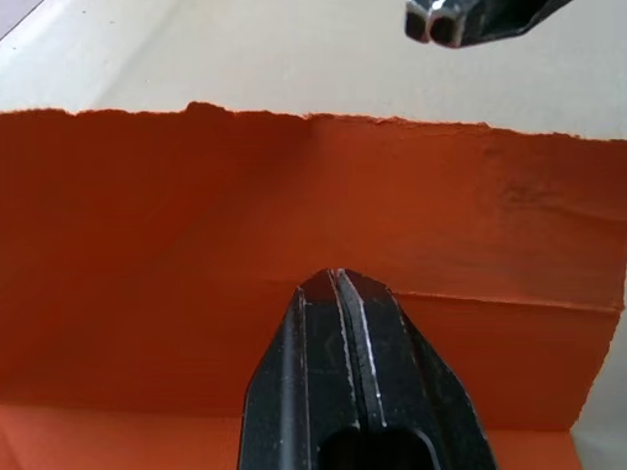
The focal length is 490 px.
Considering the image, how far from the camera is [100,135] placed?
0.089 metres

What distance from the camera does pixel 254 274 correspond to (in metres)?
0.098

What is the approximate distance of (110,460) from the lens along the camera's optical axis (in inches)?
3.88

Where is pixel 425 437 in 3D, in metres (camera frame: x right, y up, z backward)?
(0.013, -0.024, -0.057)

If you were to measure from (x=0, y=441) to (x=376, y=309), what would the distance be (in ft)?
0.291

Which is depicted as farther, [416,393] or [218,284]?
[218,284]

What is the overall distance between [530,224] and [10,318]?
0.111 meters

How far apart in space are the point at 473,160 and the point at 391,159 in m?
0.017

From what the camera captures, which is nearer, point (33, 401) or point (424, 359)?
point (424, 359)

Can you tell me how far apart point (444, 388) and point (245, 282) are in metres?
0.048

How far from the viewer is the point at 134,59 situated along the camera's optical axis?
20.6 cm

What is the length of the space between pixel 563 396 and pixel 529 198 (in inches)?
1.74

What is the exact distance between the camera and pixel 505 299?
99mm

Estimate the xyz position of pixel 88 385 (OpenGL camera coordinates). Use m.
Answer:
(-0.050, -0.033, -0.104)

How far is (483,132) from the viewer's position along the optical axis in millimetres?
102

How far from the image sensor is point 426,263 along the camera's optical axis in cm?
10.1

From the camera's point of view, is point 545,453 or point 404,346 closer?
point 404,346

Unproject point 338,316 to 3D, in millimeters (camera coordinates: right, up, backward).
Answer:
(4, -12, -73)

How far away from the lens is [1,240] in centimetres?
9.2

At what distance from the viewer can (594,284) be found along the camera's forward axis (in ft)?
0.330
